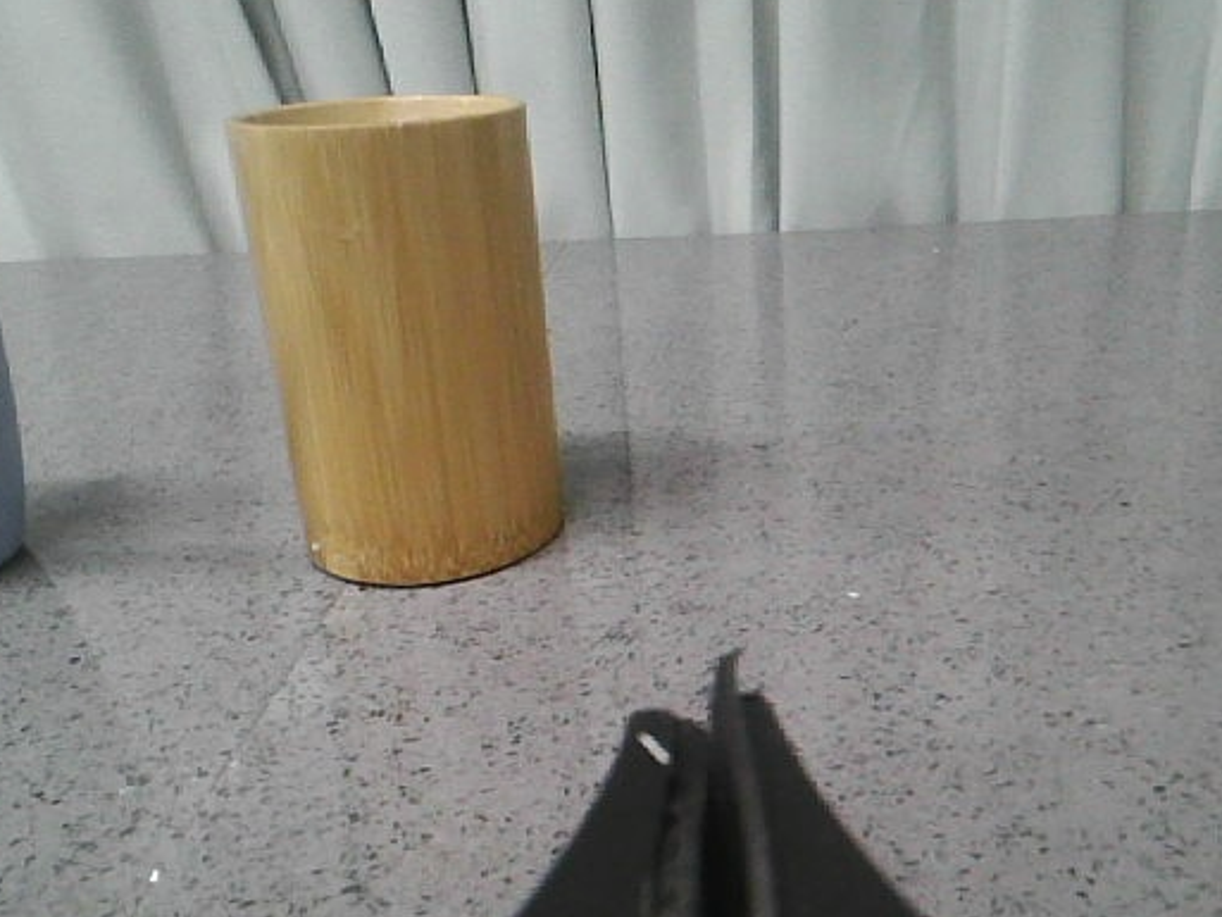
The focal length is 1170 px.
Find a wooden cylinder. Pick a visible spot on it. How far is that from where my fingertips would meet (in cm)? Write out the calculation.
Where the fingertips would meet: at (711, 794), depth ~ 11.7 cm
Wooden cylinder: at (389, 208), depth ~ 30.3 cm
Forward = object depth - fingertip depth = 30.3 - 11.7 = 18.6 cm
Right of the fingertips ~ -7.8 cm
Down from the fingertips ~ -10.0 cm
Straight-line distance = sqrt(forward**2 + right**2 + down**2) = sqrt(18.6**2 + (-7.8)**2 + (-10.0)**2) = 22.5 cm
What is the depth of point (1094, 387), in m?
0.47
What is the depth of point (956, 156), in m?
0.73
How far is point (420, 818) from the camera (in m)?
0.25
